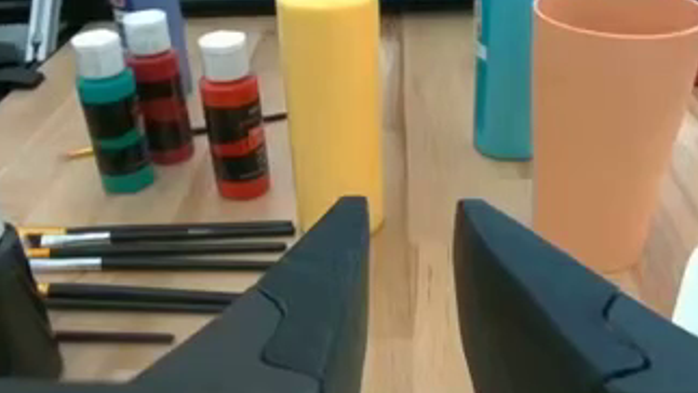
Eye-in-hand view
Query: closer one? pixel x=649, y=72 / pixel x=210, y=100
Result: pixel x=649, y=72
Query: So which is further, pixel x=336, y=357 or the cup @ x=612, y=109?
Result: the cup @ x=612, y=109
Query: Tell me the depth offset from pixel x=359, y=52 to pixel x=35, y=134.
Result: by 19.1 centimeters
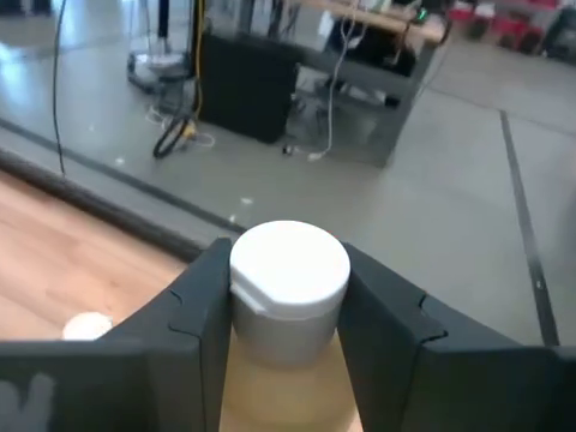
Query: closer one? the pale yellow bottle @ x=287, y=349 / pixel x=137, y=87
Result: the pale yellow bottle @ x=287, y=349
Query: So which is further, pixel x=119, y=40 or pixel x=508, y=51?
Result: pixel x=508, y=51
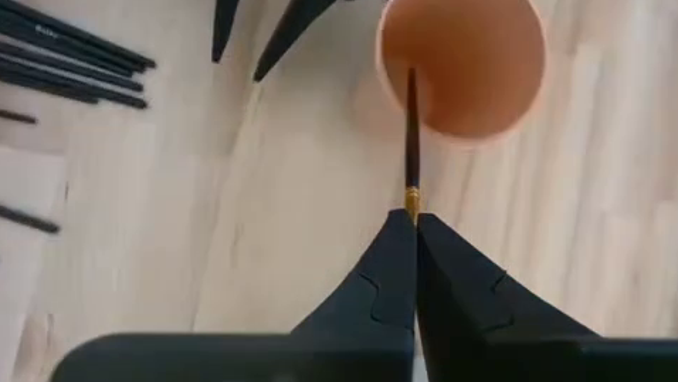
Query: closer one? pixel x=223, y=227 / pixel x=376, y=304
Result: pixel x=376, y=304
